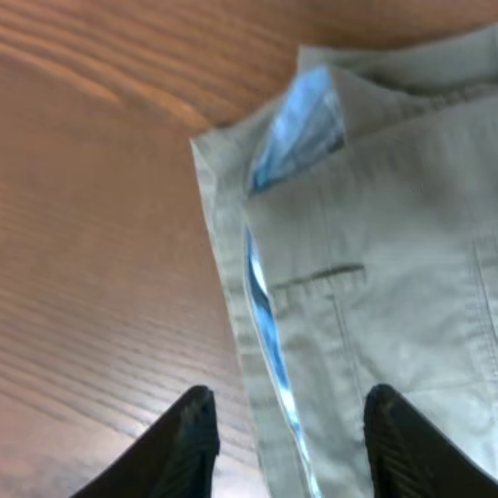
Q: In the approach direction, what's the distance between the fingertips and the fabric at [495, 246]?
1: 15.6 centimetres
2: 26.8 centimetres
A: 1
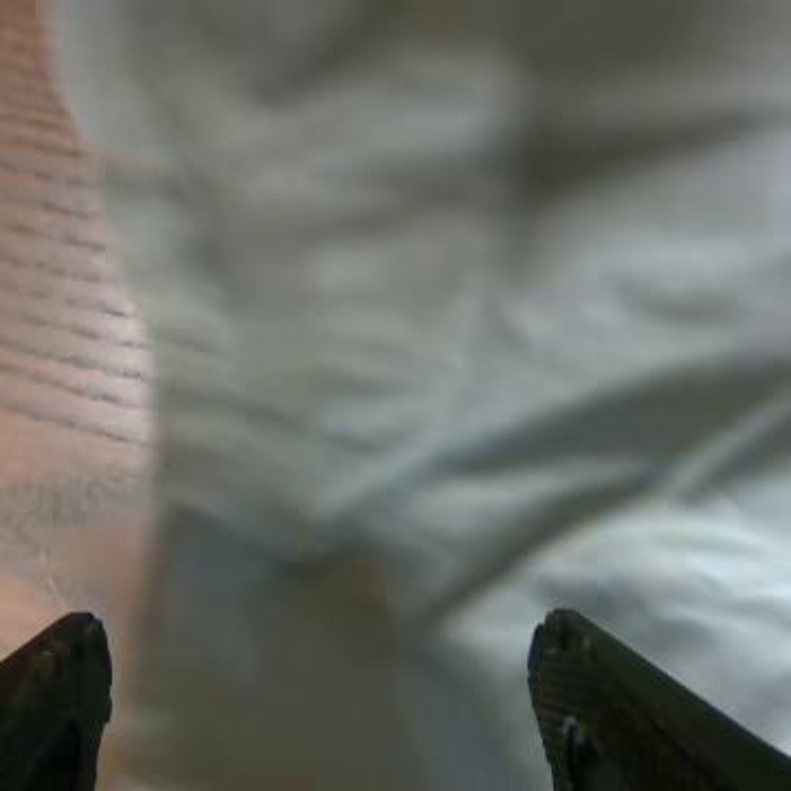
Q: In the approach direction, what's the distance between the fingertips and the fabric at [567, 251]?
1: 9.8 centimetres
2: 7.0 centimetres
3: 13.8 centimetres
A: 2
